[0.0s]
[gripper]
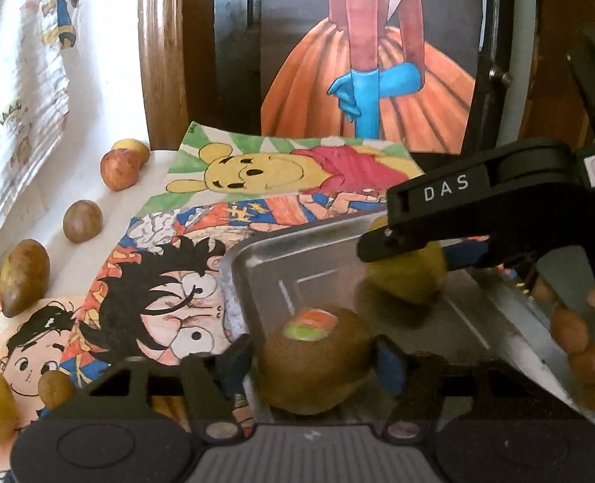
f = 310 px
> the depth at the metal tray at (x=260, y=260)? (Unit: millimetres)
250 millimeters
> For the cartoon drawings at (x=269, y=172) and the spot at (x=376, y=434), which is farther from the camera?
the cartoon drawings at (x=269, y=172)
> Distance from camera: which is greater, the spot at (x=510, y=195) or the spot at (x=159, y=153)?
the spot at (x=159, y=153)
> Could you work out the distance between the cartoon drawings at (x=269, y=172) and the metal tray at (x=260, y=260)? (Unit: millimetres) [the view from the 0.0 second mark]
198 millimeters
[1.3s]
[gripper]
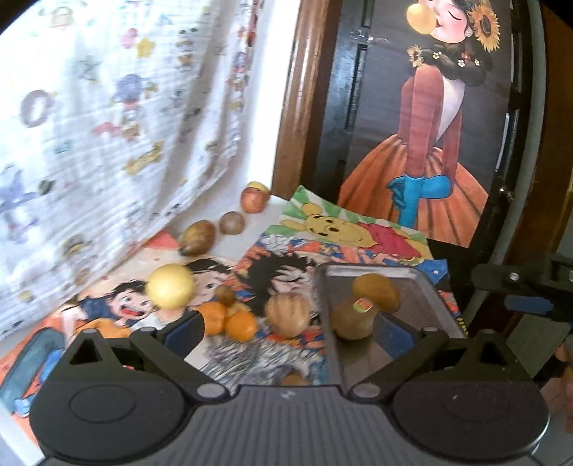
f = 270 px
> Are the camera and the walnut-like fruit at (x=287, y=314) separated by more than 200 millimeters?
yes
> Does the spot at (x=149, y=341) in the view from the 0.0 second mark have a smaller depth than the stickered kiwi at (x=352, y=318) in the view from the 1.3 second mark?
yes
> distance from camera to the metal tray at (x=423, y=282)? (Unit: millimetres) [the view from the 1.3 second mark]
411 millimeters
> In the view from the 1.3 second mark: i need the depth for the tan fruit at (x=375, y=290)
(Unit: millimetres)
328 millimeters
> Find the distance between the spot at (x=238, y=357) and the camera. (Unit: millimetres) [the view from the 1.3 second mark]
250 millimeters
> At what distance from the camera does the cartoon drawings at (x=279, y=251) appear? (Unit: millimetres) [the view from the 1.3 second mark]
476 millimeters
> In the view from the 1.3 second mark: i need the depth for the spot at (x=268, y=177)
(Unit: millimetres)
701 millimeters
